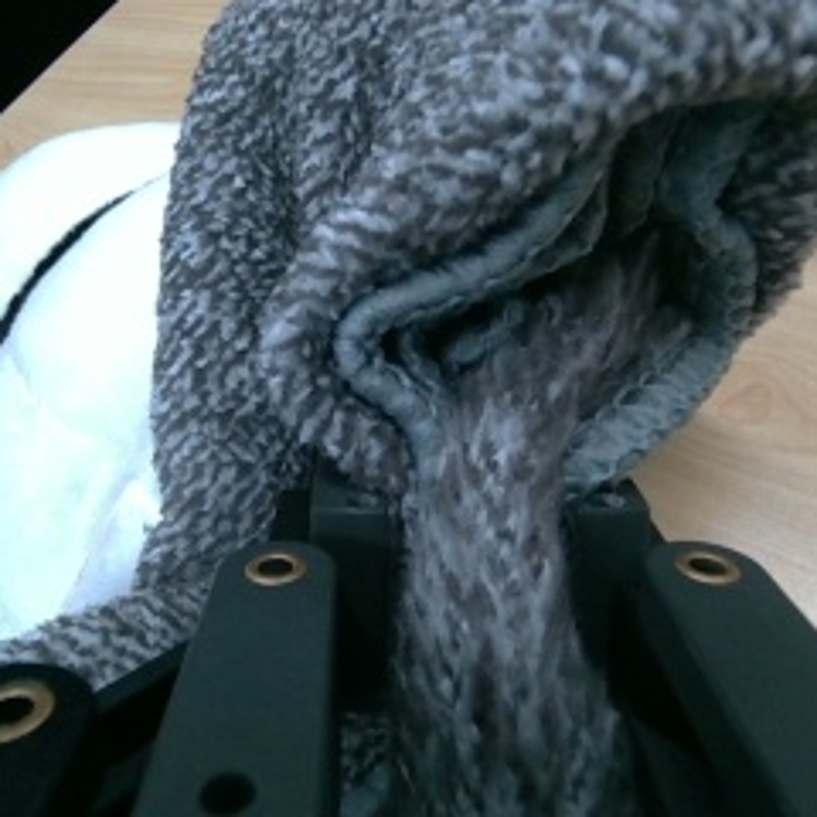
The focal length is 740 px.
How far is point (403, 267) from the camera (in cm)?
7.3
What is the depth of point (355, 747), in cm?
8.3
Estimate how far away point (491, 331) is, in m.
0.08
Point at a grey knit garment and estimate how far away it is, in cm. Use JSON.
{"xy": [505, 192], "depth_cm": 6.7}
